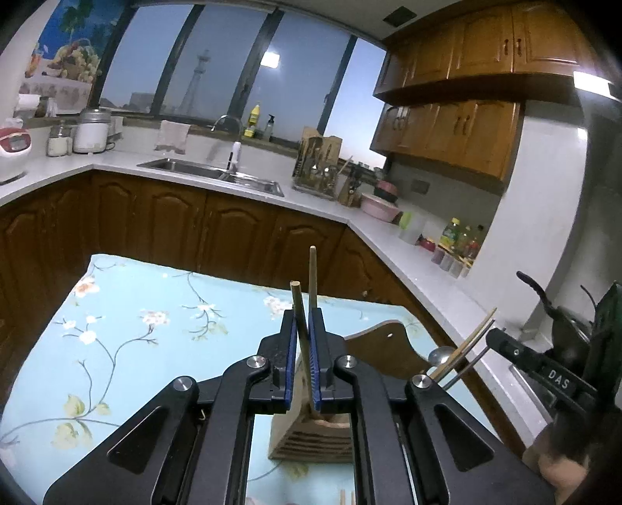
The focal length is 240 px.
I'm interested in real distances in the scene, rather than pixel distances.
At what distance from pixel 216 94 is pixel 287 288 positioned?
1.482 m

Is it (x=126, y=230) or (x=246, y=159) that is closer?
(x=126, y=230)

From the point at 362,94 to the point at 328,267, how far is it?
55.85 inches

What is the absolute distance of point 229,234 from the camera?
1163 mm

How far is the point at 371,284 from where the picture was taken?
923 mm

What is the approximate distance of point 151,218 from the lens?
1.046m

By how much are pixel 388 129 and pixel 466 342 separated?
5.464 feet

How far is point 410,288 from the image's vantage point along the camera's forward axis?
2.264 feet

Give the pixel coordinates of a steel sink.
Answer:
(212, 173)

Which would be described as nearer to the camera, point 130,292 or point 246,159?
point 130,292

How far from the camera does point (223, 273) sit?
1.256 meters

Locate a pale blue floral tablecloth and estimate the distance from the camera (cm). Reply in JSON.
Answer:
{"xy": [128, 322], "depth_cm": 29.2}

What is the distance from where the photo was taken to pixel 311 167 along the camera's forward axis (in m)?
1.423

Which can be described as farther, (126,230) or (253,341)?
(126,230)

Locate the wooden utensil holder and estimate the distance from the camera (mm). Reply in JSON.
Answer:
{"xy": [311, 439], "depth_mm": 168}

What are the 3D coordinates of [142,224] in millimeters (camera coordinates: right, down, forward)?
(-815, -158, 1046)

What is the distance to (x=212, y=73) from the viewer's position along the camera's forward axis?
4.362 ft

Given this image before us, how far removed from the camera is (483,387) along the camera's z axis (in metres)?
0.351

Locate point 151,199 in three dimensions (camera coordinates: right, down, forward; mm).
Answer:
(-734, -274, 1004)

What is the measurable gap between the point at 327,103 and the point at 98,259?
180.4 centimetres
